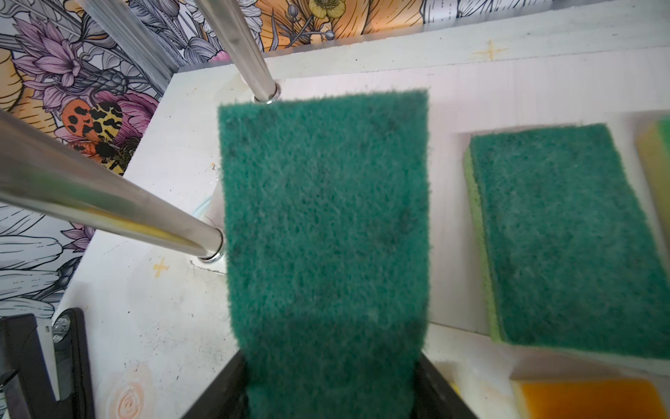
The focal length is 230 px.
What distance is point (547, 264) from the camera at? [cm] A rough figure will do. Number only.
12
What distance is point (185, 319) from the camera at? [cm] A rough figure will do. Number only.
26
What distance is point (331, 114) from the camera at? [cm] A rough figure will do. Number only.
7
